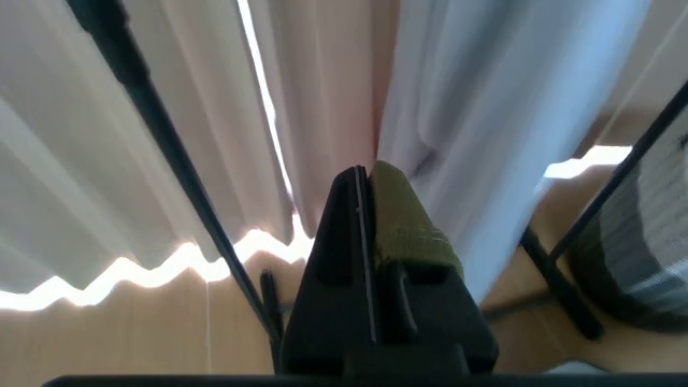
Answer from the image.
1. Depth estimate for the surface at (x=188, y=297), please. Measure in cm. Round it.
92 cm.
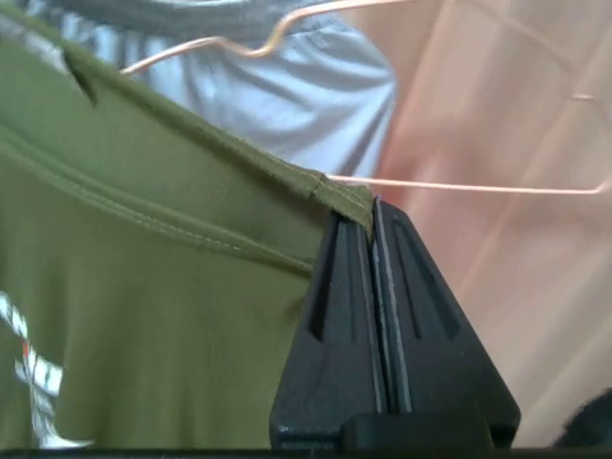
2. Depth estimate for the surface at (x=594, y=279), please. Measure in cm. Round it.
47 cm.
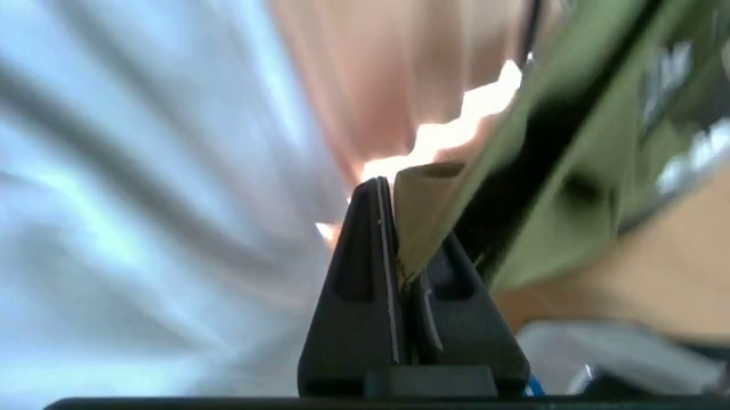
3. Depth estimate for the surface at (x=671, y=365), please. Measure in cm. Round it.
48 cm.
